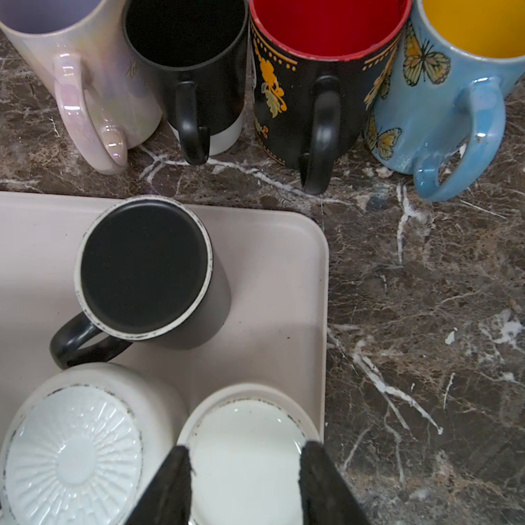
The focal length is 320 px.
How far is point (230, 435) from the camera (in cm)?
16.8
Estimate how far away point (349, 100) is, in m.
0.218
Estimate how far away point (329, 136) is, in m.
0.193
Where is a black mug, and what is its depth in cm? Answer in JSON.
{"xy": [150, 281], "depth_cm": 17.6}
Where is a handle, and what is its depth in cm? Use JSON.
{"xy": [97, 139], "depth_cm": 22.9}
